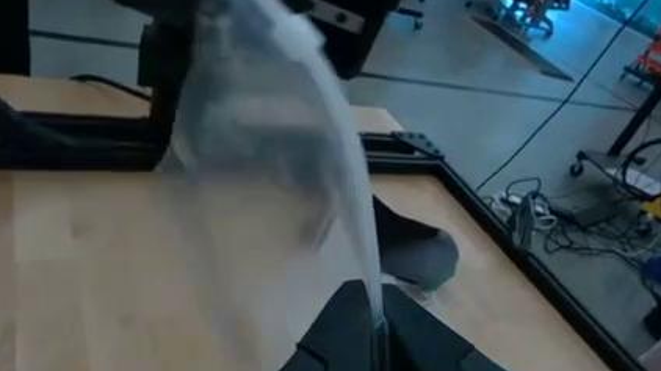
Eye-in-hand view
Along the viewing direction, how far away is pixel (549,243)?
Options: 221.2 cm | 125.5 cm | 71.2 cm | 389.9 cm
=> 221.2 cm
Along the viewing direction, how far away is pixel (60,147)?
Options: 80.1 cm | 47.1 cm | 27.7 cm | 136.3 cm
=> 47.1 cm
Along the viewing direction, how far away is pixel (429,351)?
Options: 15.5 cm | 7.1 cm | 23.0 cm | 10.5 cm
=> 7.1 cm
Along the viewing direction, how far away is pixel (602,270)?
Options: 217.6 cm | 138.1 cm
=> 217.6 cm
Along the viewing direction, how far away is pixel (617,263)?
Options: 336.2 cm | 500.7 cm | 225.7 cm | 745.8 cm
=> 225.7 cm
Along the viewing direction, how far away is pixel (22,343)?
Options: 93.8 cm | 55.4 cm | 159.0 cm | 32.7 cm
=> 32.7 cm
